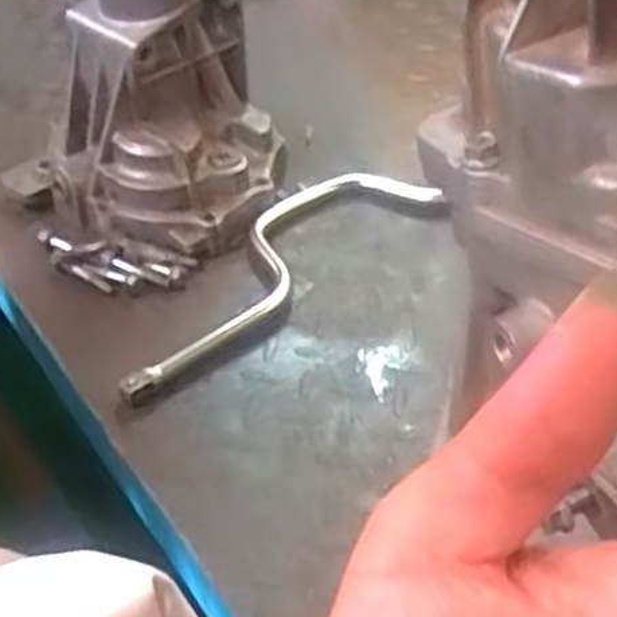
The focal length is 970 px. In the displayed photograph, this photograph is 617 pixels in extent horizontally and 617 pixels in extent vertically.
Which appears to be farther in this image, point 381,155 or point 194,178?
point 381,155

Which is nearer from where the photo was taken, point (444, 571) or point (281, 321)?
point (444, 571)

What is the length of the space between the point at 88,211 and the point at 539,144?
1.357 ft

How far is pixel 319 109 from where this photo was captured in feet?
2.511

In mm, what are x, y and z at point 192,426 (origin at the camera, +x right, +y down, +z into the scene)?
(-65, 67, 540)

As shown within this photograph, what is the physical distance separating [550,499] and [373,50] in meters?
0.716

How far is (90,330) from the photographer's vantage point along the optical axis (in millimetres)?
604

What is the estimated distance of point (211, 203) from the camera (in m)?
0.646

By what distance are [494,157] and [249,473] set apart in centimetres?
25.5

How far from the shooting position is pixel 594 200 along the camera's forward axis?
29.7cm

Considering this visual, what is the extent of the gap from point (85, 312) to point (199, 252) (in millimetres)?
84

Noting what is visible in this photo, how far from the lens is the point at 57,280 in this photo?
0.631 m

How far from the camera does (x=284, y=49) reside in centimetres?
82.7

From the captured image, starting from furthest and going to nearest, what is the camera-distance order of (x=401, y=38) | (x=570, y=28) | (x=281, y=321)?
(x=401, y=38) → (x=281, y=321) → (x=570, y=28)

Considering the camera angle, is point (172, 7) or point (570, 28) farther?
point (172, 7)

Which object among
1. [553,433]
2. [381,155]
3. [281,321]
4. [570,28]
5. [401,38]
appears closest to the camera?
[553,433]

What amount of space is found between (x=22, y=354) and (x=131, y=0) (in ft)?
3.259

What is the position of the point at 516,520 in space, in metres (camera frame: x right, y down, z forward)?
(0.038, 0.039, 0.175)

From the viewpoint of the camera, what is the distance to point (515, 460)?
168mm

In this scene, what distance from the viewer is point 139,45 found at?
0.622 metres

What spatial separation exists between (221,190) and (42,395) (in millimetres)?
1001

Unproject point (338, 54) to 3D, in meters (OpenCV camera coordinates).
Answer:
(0.025, -0.214, 0.836)

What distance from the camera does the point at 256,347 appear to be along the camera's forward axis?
583 mm
